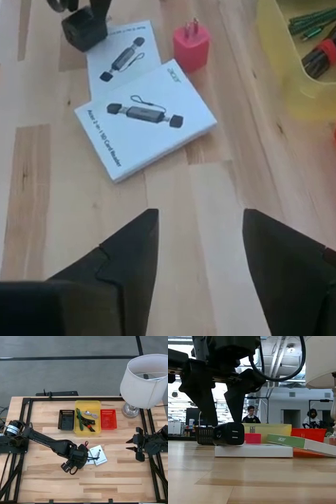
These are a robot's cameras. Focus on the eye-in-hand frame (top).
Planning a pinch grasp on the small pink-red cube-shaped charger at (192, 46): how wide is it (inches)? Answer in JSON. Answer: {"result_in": 1.7}
